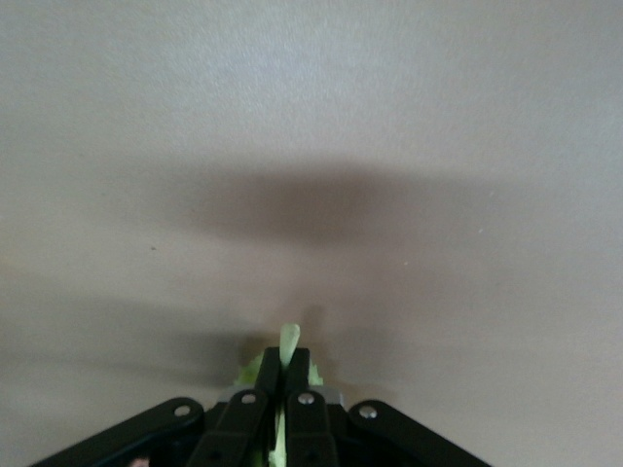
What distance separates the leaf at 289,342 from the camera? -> 16.0 centimetres
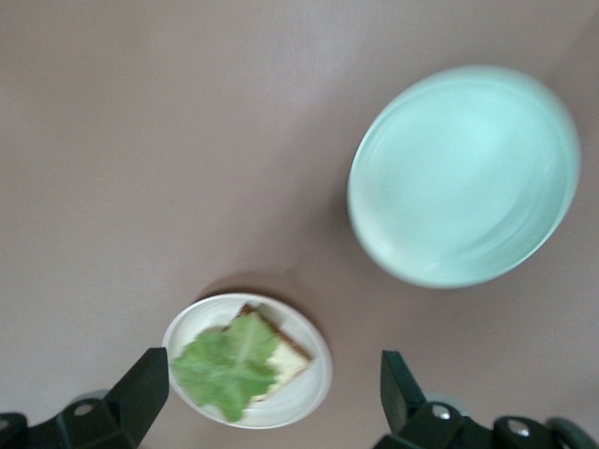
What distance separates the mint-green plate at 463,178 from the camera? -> 34.4 centimetres
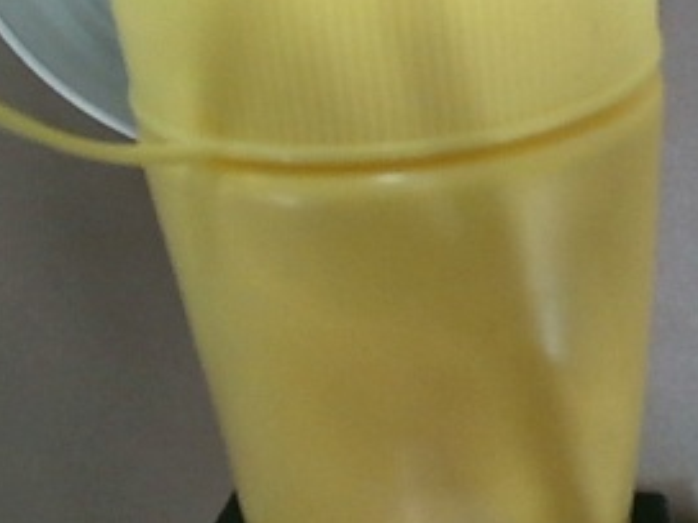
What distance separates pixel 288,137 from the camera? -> 8.6 centimetres
